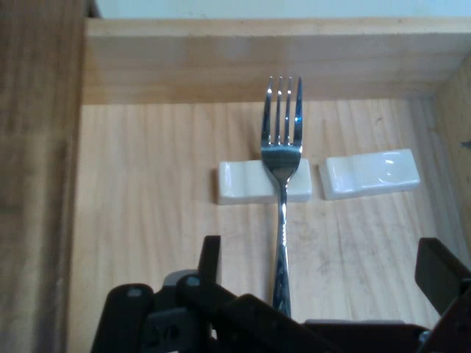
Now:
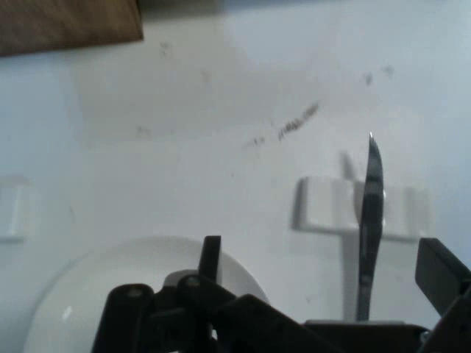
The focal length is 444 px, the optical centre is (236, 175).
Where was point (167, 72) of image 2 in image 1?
out of view
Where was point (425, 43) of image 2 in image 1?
out of view
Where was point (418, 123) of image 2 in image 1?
out of view
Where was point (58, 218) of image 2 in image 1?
out of view
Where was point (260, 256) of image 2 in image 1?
out of view
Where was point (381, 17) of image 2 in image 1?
out of view
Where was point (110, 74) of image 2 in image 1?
out of view
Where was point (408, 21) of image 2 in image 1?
out of view
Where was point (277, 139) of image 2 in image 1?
out of view
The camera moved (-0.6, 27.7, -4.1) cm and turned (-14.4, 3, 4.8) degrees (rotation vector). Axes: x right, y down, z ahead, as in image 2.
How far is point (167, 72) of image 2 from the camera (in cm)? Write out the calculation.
Match in image 1: out of view, so can't triangulate
Depth by eye ≈ 37.7 cm
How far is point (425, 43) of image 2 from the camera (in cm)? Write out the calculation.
Match in image 1: out of view, so can't triangulate
Depth by eye ≈ 40.0 cm
